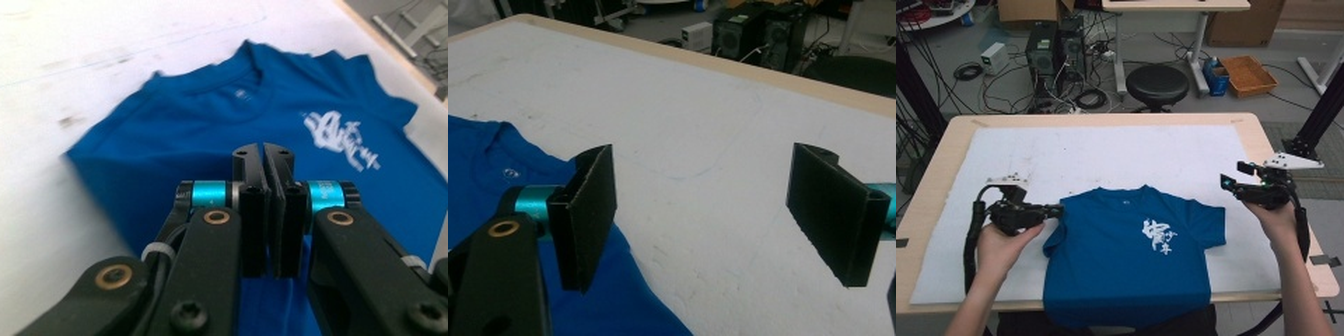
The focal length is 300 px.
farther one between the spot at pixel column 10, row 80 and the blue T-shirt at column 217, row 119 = the blue T-shirt at column 217, row 119
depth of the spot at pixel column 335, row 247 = 6.4 cm
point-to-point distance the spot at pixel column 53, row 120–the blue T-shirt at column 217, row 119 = 11.6 cm
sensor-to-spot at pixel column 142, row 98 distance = 22.3 cm
